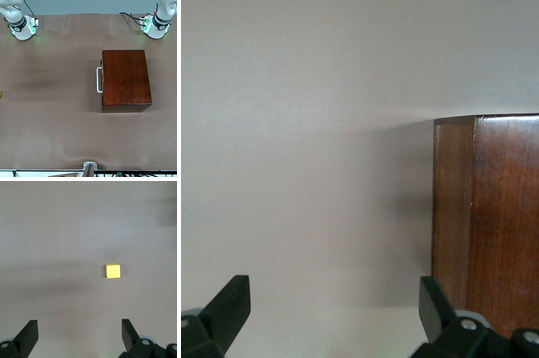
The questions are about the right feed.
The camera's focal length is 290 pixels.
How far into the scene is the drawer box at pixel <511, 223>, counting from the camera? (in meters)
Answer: ~0.386 m.
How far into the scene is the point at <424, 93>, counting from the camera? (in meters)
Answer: ~0.563 m.
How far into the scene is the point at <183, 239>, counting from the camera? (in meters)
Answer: ~0.620 m.
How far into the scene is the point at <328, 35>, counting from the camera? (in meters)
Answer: ~0.547 m.
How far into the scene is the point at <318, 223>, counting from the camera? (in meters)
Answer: ~0.611 m.
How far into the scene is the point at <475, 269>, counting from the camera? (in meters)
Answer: ~0.397 m.
